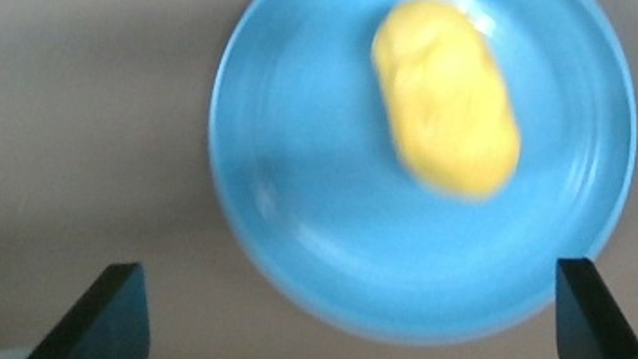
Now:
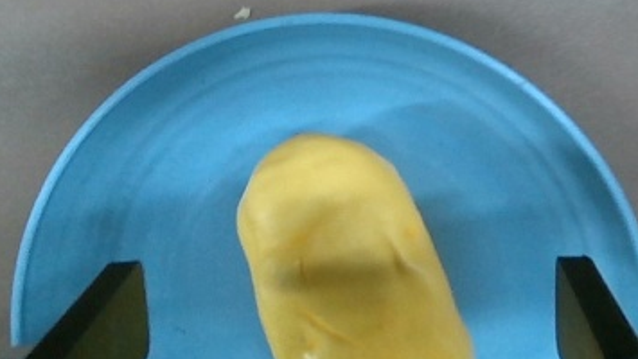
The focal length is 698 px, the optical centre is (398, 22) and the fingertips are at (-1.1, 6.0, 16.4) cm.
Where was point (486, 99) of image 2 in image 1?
out of view
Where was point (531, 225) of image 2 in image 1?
[559, 74]
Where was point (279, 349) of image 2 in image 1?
[403, 123]
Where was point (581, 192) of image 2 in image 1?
[593, 56]
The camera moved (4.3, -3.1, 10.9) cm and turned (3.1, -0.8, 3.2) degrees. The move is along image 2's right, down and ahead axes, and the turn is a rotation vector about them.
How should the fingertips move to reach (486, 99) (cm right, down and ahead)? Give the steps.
Same point in image 1: out of view, so can't triangulate
Estimated depth ≈ 21.7 cm
Right of the camera = (x - centre x) · depth / focal length = (486 - 398) · 21.7 / 698 = 2.7 cm
Down from the camera = (y - centre y) · depth / focal length = (99 - 22) · 21.7 / 698 = 2.4 cm
From the fingertips = (right, down, depth) - fingertips = (2.7, 2.4, 21.7) - (-1.1, 6.0, 16.4) = (3.8, -3.6, 5.3) cm
Between the fingers? no
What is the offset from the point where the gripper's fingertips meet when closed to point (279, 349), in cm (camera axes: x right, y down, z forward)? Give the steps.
Same point in image 1: (403, 123)
Lens distortion: small
Corrected for the turn = (403, 123) rotated by (-3.1, 0.8, -3.2) degrees = (420, 161)
Parallax in y = 161 - 349 = -188 px
Pixels from centre = 161 - 22 = 139 px
Depth = (focal length · move down - pixels from centre · move ahead) / parallax = (698 · (-3.1) - 139 · 10.9) / (-188) = (-2163.8 - 1515.1) / (-188) = -3678.9 / (-188) = 19.6 cm
Right of the camera = (x - centre x) · depth / focal length = (279 - 398) · 19.6 / 698 = -3.3 cm
Down from the camera = (y - centre y) · depth / focal length = (349 - 22) · 19.6 / 698 = 9.2 cm
From the fingertips = (right, down, depth) - fingertips = (-3.3, 9.2, 19.6) - (-1.1, 6.0, 16.4) = (-2.2, 3.2, 3.2) cm
Between the fingers? no
